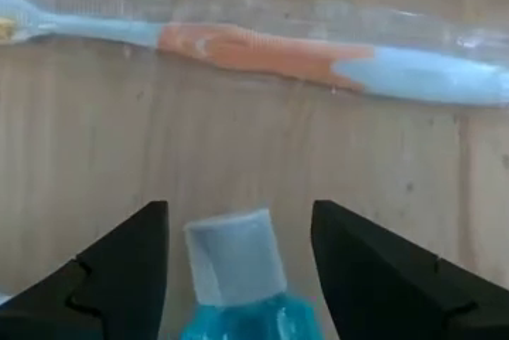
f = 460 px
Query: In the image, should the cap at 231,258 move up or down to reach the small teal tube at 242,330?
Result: Down
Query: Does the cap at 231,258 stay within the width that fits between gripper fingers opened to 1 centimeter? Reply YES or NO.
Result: NO
